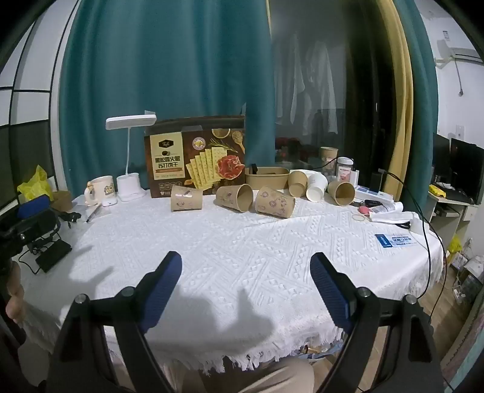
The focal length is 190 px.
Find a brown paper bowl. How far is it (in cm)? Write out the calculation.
Pixel: (185, 198)
Edge pixels: (170, 198), (202, 198)
Size in the image = 202 - 170 = 32 px
Physical size ~ 8.5 cm
Depth = focal length * physical size / size in the image = 190 * 8.5 / 32 = 50.5 cm
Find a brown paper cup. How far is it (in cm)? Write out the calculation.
Pixel: (273, 202)
Edge pixels: (256, 196), (292, 211)
Size in the image = sqrt((292 - 256)**2 + (211 - 196)**2) = 39 px
Physical size ~ 9.4 cm
Depth = focal length * physical size / size in the image = 190 * 9.4 / 39 = 45.8 cm
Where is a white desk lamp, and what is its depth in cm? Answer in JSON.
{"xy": [130, 190], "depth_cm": 58.6}
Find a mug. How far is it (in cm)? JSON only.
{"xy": [101, 186], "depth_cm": 51.4}
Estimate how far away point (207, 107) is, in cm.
62.9
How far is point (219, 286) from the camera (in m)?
0.260
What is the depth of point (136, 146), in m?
0.618
